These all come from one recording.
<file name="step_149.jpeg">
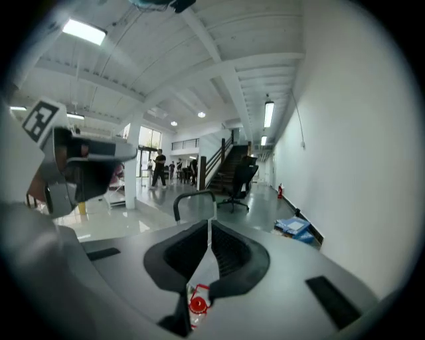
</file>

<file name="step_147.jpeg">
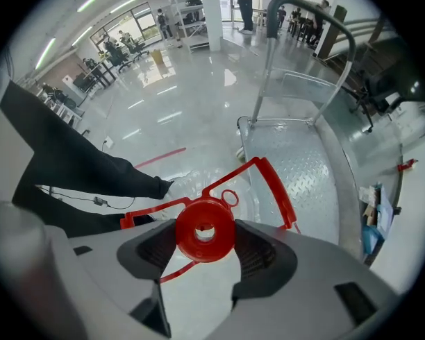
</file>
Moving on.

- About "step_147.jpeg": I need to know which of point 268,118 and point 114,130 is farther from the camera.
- Point 114,130 is the more distant one.
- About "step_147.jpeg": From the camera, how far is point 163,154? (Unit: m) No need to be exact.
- About 0.8 metres from the camera.
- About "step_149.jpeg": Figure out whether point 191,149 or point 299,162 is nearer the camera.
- The nearer one is point 299,162.
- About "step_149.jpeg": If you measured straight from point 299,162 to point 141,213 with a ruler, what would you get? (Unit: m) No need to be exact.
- It's about 3.5 metres.
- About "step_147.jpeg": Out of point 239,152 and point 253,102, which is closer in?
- Point 239,152 is nearer.
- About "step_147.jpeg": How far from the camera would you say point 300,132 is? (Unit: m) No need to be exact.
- 0.6 metres.
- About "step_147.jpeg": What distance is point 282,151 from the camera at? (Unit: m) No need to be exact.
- Close to 0.5 metres.
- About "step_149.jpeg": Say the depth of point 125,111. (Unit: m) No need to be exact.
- Approximately 2.0 metres.
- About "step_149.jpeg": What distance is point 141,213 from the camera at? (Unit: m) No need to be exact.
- Looks like 1.9 metres.
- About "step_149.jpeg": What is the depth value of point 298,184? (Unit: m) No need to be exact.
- It's 1.6 metres away.
